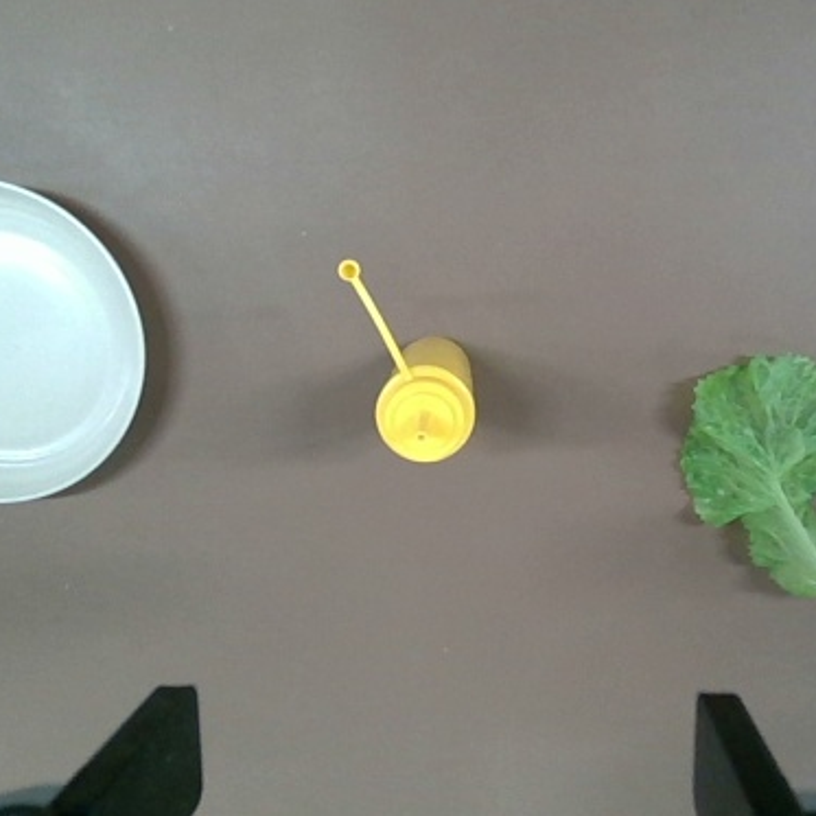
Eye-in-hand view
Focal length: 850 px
- Suppose the frame gets spun around a half turn. Would the yellow squeeze bottle @ (425, 412) then be to the left or right of the green lettuce leaf?
- right
- Does a push to the right in the image carry the yellow squeeze bottle @ (425, 412) away from or toward the green lettuce leaf?
- toward
